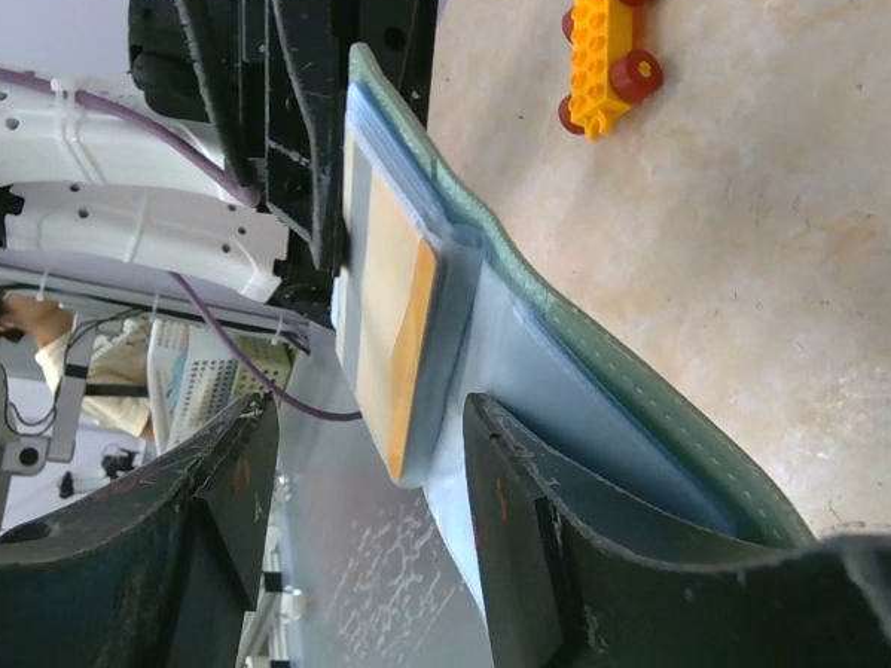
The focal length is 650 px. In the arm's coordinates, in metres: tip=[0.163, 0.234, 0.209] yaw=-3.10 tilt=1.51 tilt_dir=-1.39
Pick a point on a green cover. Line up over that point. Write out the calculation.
Green cover: pixel (765, 518)
Where the gripper would land: (426, 415)
Gap right in the image ~ 0.068 m
Gap up in the image ~ -0.039 m
Image right, in the arm's axes = (cos(yaw), sin(yaw)) = (cos(-3.10), sin(-3.10)) = (-0.999, -0.042)
Image up, in the arm's axes = (-sin(yaw), cos(yaw)) = (0.042, -0.999)
Move = gap right * image right + gap up * image up = 0.068 * (-0.999, -0.042) + (-0.039) * (0.042, -0.999) = (-0.070, 0.036) m
New position = tip + move = (0.163, 0.234) + (-0.070, 0.036) = (0.093, 0.270) m
Length of the move = sqrt((-0.070)**2 + 0.036**2) = 0.079 m
Lined up already (within 0.02 m)? 0.079 >= 0.02, so no
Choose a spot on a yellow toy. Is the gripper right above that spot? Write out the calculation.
Yellow toy: pixel (616, 72)
Where the gripper would land: (426, 415)
Gap right in the image ~ -0.032 m (measured parallel to the ground, though from here the point appears right of the landing spot)
Gap up in the image ~ 0.245 m
Image right, in the arm's axes = (cos(yaw), sin(yaw)) = (cos(-3.10), sin(-3.10)) = (-0.999, -0.042)
Image up, in the arm's axes = (-sin(yaw), cos(yaw)) = (0.042, -0.999)
Move = gap right * image right + gap up * image up = -0.032 * (-0.999, -0.042) + 0.245 * (0.042, -0.999) = (0.042, -0.243) m
New position = tip + move = (0.163, 0.234) + (0.042, -0.243) = (0.205, -0.009) m
Length of the move = sqrt(0.042**2 + (-0.243)**2) = 0.247 m
Lined up (within 0.02 m)? 0.247 >= 0.02, so no
